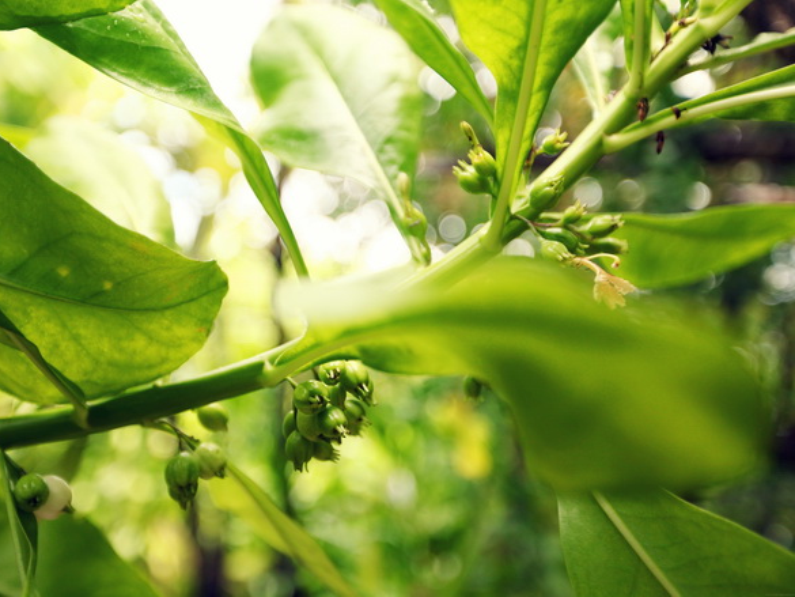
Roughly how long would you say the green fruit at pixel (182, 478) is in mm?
13 millimeters
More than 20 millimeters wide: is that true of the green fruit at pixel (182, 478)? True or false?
false
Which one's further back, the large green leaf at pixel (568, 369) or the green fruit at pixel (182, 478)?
the green fruit
